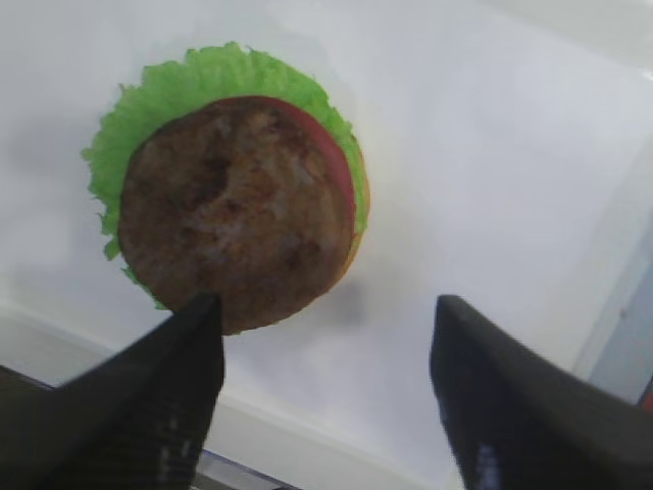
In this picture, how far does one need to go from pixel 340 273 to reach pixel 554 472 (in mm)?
152

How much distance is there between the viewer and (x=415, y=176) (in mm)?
216

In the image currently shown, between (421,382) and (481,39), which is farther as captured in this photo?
(421,382)

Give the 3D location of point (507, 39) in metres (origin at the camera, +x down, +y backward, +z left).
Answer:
(-0.076, -0.200, -0.071)

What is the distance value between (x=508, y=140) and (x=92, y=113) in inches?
7.26

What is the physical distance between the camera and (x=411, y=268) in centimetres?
22.4

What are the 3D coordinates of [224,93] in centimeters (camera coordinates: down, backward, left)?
(-5.4, -19.8, 4.1)

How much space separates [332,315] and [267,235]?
0.06 metres

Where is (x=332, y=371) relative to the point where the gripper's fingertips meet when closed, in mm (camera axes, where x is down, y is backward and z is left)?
(43, -117, -2)

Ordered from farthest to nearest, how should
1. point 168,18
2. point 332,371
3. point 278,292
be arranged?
1. point 332,371
2. point 168,18
3. point 278,292

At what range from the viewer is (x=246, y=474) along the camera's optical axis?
23.6 cm

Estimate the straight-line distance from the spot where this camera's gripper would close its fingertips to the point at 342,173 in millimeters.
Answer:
81

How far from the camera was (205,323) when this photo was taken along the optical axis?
10.6 centimetres

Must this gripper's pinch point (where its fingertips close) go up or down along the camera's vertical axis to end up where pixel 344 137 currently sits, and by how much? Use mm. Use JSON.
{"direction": "up", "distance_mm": 61}

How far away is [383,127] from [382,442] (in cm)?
15.0

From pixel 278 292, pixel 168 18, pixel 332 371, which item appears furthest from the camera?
pixel 332 371

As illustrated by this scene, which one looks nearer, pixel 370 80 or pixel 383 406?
pixel 370 80

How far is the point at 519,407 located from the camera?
7.2cm

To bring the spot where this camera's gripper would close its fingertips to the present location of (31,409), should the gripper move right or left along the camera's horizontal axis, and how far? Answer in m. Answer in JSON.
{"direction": "left", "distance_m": 0.040}

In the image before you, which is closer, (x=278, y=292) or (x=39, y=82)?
(x=278, y=292)

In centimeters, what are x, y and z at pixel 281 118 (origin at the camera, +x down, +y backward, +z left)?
(-4.0, -18.1, 1.8)

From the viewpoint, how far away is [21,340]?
0.846ft

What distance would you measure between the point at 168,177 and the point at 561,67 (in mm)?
160

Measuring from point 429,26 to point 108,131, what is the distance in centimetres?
14.0

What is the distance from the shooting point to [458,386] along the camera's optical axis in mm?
101

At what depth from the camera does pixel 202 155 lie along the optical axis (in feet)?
0.61

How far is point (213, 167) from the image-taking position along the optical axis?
0.19m
